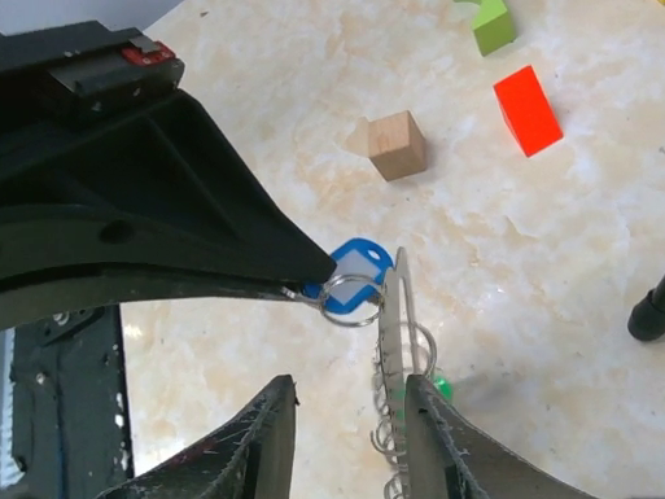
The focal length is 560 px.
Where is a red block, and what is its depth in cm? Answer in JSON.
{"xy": [528, 112], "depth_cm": 34.2}
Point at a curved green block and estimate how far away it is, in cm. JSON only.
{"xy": [493, 26], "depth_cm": 37.8}
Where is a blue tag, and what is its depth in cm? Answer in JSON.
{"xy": [363, 259], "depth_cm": 21.5}
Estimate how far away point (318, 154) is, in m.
0.432
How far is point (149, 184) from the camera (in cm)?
16.8
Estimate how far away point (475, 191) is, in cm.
36.0
